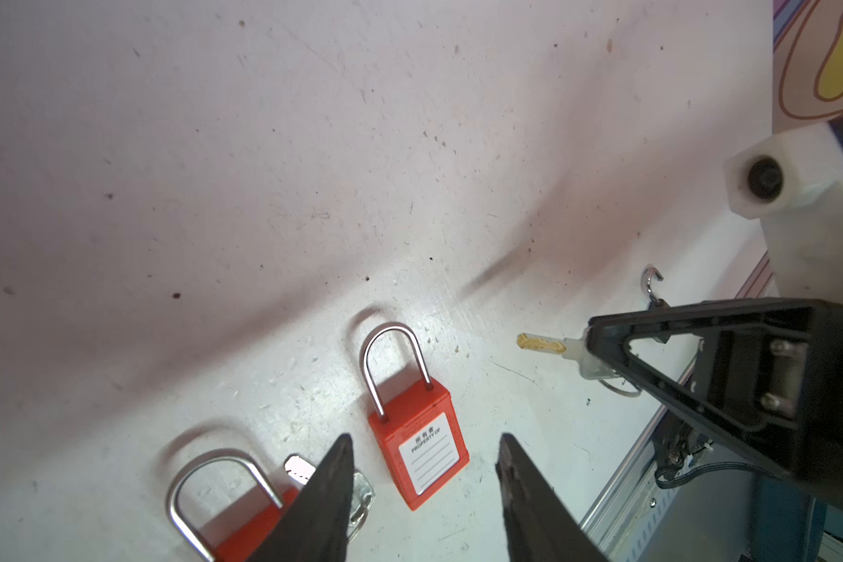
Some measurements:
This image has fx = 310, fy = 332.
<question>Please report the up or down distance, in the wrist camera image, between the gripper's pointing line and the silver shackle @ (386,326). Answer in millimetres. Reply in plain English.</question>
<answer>5 millimeters up in the wrist view.</answer>
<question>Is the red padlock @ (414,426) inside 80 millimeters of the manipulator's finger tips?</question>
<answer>yes</answer>
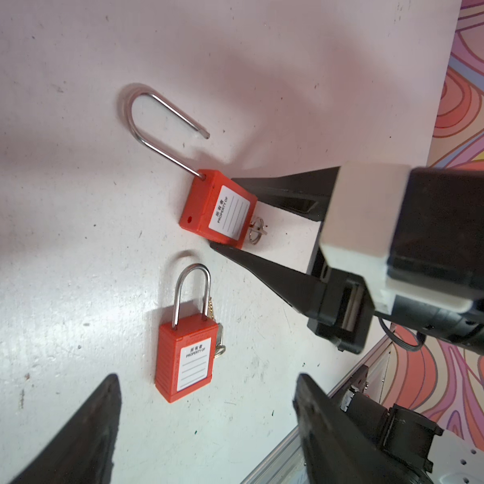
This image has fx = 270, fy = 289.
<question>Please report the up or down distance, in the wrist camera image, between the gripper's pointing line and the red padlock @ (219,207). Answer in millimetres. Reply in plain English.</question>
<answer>27 millimeters up in the wrist view.</answer>
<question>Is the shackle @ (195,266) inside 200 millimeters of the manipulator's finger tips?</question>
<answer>yes</answer>
